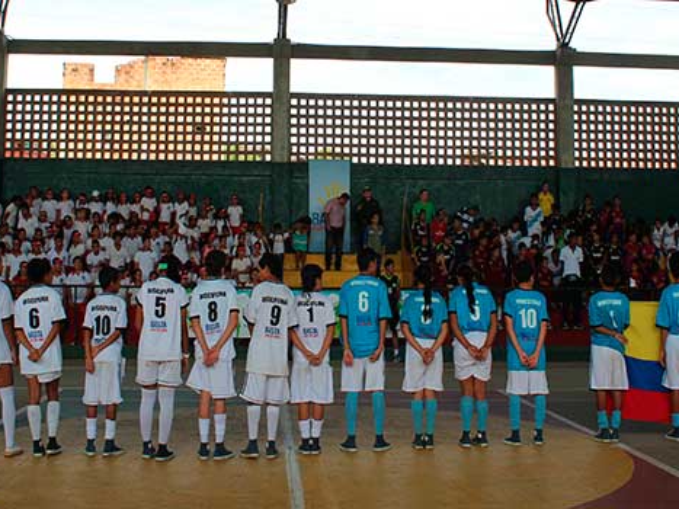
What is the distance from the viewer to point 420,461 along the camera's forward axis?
24.4 feet

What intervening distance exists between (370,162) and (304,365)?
15021 mm

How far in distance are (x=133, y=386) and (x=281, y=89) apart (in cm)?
1149

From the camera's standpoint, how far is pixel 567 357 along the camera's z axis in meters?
16.9

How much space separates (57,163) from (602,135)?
15860 mm

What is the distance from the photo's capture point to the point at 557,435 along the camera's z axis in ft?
28.8

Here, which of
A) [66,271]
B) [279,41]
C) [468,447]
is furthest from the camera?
[279,41]

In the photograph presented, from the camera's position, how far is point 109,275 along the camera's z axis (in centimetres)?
775

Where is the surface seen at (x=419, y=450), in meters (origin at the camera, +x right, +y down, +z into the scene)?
(0.84, 2.05, 7.95)

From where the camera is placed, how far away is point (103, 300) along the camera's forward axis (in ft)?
25.6

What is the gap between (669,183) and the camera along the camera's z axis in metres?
22.7

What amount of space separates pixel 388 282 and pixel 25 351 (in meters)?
8.31

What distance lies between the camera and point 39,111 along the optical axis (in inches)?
853

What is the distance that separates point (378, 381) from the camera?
318 inches

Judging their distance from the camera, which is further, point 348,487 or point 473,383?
point 473,383

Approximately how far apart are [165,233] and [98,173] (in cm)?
417

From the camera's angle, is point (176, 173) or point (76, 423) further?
point (176, 173)

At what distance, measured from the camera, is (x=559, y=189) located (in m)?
22.1

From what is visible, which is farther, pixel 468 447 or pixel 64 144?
pixel 64 144

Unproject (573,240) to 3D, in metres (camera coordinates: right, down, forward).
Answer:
(5.54, -0.33, 17.97)

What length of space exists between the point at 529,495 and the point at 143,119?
60.3 feet

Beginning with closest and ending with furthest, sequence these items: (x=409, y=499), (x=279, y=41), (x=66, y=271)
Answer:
1. (x=409, y=499)
2. (x=66, y=271)
3. (x=279, y=41)

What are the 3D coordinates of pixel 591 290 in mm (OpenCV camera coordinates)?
(5497, 778, 16578)
